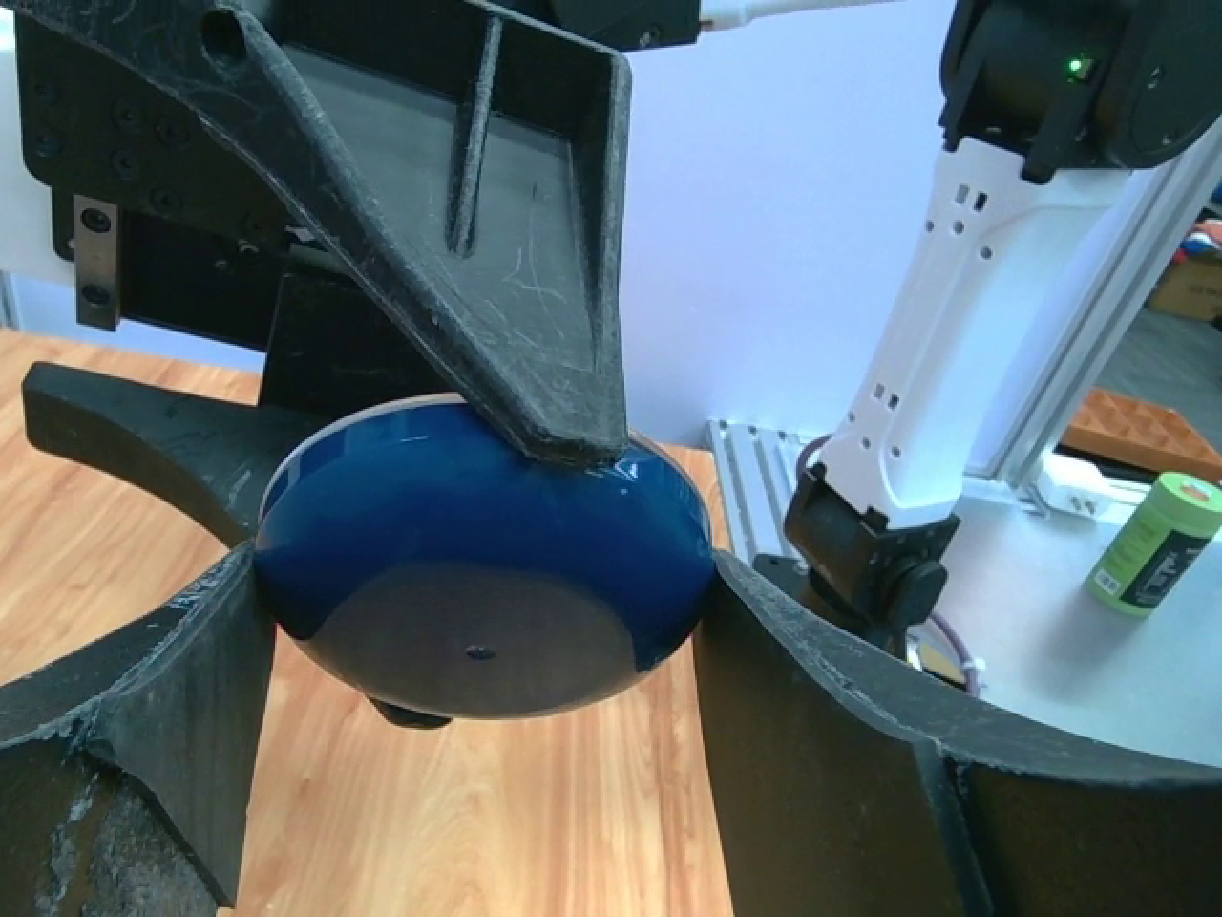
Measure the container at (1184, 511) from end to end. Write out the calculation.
Physical span ≈ 11.6 cm
Opposite edges: (1113, 608), (1205, 481)
Span in the image = sqrt((1205 - 1113)^2 + (608 - 481)^2) = 157 px
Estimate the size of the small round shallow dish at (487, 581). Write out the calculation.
Physical span ≈ 6.6 cm
Opposite edges: (263, 514), (697, 613)
Span in the image = sqrt((697 - 263)^2 + (613 - 514)^2) = 445 px
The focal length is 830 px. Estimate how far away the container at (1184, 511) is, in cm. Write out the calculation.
Distance = focal length * physical span / span in the image = 830 * 11.6 / 157 = 61.3 cm
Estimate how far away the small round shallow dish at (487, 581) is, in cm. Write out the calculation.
Distance = focal length * physical span / span in the image = 830 * 6.6 / 445 = 12.3 cm
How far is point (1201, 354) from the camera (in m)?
3.690
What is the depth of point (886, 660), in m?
0.096
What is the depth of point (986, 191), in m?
0.366
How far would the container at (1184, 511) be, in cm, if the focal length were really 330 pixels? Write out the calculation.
Distance = focal length * physical span / span in the image = 330 * 11.6 / 157 = 24.4 cm
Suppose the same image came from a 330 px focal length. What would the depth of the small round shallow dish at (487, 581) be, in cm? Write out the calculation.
Distance = focal length * physical span / span in the image = 330 * 6.6 / 445 = 4.9 cm
